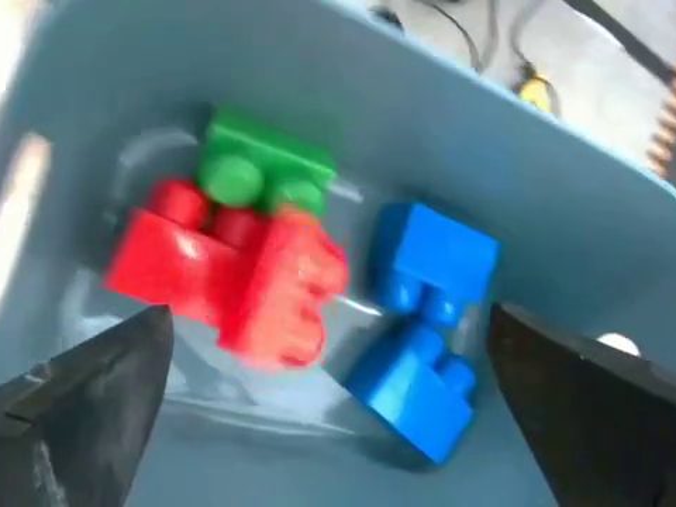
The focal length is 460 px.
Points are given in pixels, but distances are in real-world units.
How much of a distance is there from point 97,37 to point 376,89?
94 millimetres

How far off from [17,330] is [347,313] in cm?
16.6

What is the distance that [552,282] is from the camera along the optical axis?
0.27 meters

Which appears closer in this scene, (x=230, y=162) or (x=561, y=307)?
(x=230, y=162)

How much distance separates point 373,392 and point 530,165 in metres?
0.14

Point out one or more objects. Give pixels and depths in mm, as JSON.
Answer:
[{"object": "blue block", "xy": [423, 310], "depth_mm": 268}, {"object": "green block", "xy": [264, 158], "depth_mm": 216}]

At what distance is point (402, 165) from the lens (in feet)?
0.75

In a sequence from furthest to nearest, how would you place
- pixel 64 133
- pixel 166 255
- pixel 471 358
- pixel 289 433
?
pixel 471 358
pixel 289 433
pixel 166 255
pixel 64 133

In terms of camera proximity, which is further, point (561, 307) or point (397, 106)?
point (561, 307)

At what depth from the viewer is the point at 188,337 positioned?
23.5cm

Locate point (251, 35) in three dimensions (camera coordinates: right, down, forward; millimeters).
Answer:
(-29, -72, 148)

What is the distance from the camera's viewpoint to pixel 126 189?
0.22 m

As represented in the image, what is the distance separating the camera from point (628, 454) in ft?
0.24

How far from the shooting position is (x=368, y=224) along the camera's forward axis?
272mm

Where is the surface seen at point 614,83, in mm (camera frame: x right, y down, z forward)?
(204, -126, 354)

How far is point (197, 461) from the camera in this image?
209mm

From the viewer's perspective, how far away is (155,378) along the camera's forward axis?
9.2cm

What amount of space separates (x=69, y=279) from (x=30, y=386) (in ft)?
0.52
